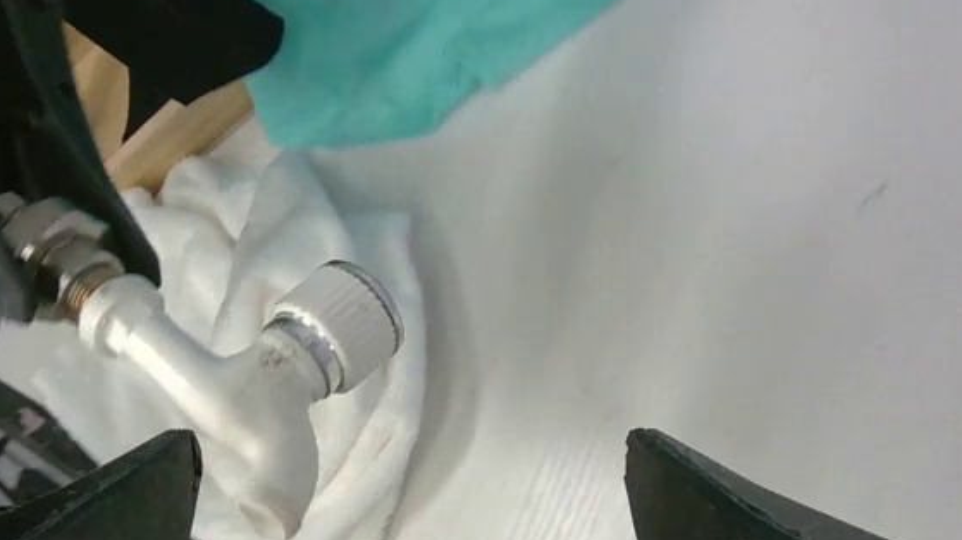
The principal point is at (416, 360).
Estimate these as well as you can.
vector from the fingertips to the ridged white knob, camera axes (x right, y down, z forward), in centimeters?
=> (-2.1, -3.4, 7.8)
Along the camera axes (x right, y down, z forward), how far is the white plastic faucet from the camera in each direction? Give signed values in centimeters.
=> (-4.9, 1.0, 21.2)
